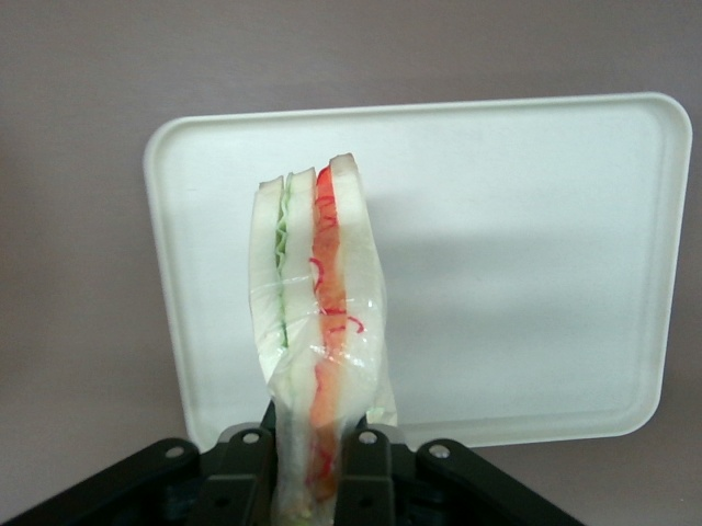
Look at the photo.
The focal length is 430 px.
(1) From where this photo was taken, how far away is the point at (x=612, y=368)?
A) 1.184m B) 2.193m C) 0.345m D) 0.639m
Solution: C
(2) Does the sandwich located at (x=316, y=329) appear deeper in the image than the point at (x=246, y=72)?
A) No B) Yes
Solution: A
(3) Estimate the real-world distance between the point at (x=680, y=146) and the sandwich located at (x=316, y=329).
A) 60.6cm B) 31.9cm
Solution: B
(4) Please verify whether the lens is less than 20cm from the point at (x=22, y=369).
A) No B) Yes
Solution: A
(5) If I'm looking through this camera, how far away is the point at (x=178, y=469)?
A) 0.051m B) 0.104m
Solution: B
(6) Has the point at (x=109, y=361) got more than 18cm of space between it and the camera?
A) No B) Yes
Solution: B
